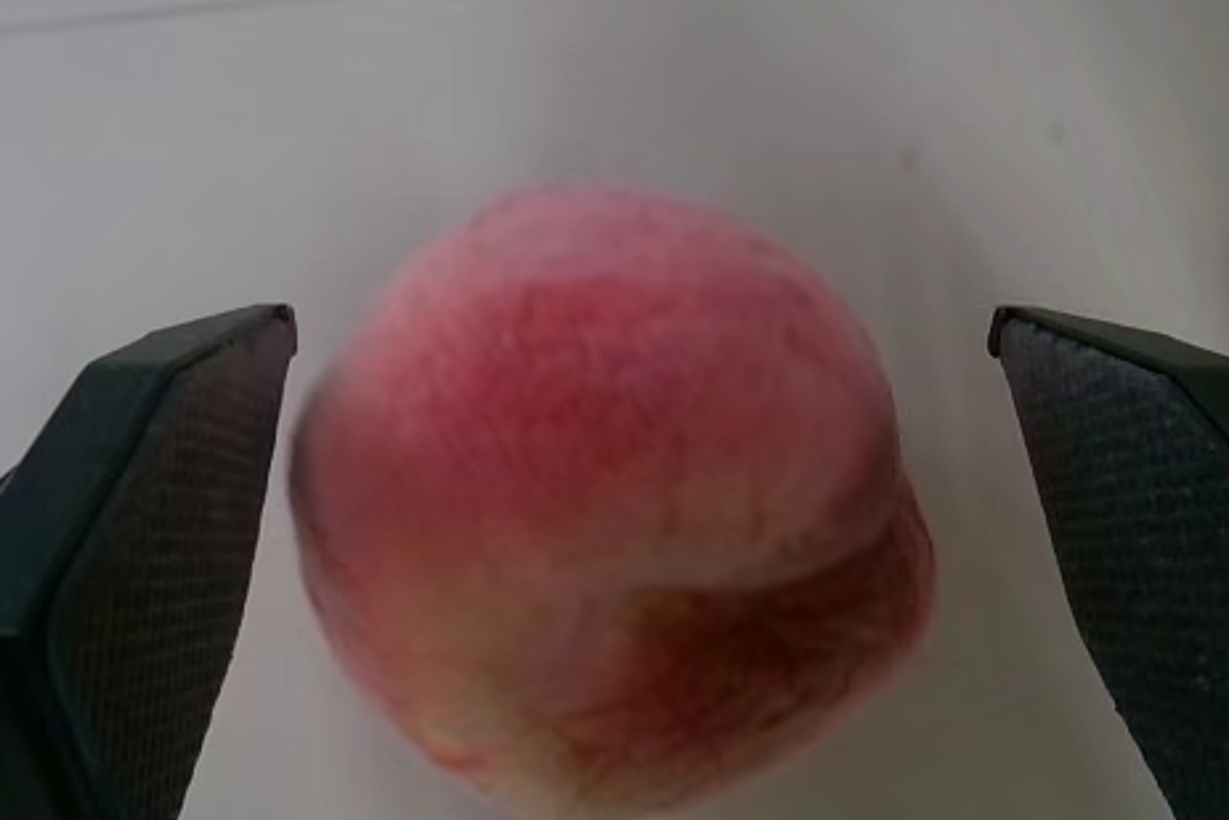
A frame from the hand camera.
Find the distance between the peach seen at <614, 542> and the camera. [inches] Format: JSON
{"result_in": 3.2}
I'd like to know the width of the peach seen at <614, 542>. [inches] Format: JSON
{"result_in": 2.1}
